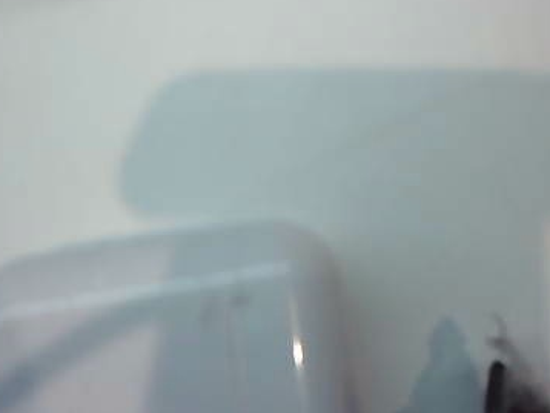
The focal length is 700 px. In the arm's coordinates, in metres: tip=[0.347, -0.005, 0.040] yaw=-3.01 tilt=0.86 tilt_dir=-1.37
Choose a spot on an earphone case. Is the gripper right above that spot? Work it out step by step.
Earphone case: pixel (152, 360)
Where the gripper would land: (218, 393)
Error right in the image ≈ -0.008 m
Error up in the image ≈ 0.004 m
Image right, in the arm's axes = (cos(yaw), sin(yaw)) = (cos(-3.01), sin(-3.01)) = (-0.991, -0.131)
Image up, in the arm's axes = (-sin(yaw), cos(yaw)) = (0.131, -0.991)
Move = error right × image right + error up × image up = -0.008 × (-0.991, -0.131) + 0.004 × (0.131, -0.991) = (0.008, -0.003) m
Target = tip + move = (0.347, -0.005) + (0.008, -0.003) = (0.355, -0.008) m
Length of the move = √(0.008² + (-0.003)²) = 0.009 m
Lined up (within 0.02 m)? 0.009 < 0.02, so yes
